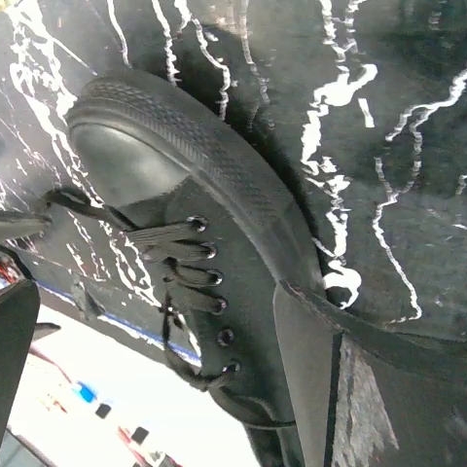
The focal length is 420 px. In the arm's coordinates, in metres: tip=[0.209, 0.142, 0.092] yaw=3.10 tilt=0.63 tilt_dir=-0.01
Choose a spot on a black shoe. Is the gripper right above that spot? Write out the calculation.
Black shoe: pixel (201, 206)
Spot straight below the gripper: (224, 207)
Error right in the picture ≈ -0.009 m
Error up in the picture ≈ -0.003 m
Picture right, in the arm's axes = (cos(yaw), sin(yaw)) = (cos(3.10), sin(3.10)) = (-0.999, 0.042)
Picture up, in the arm's axes = (-sin(yaw), cos(yaw)) = (-0.042, -0.999)
Move = error right · picture right + error up · picture up = -0.009 · (-0.999, 0.042) + (-0.003) · (-0.042, -0.999) = (0.009, 0.003) m
Target = tip + move = (0.209, 0.142) + (0.009, 0.003) = (0.218, 0.145) m
Distance to move = √(0.009² + 0.003²) = 0.009 m
Lined up (within 0.02 m)? 0.009 < 0.02, so yes
